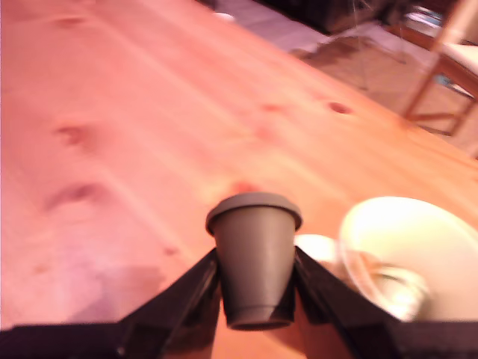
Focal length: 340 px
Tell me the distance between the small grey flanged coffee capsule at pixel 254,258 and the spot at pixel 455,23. 2.965 meters
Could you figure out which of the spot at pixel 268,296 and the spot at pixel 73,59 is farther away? The spot at pixel 73,59
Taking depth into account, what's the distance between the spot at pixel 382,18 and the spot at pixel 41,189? 3.006 meters
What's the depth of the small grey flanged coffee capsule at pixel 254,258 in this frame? 0.107 meters
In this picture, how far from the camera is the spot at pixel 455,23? 2.383 meters
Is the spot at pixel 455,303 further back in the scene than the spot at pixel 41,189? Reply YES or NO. NO
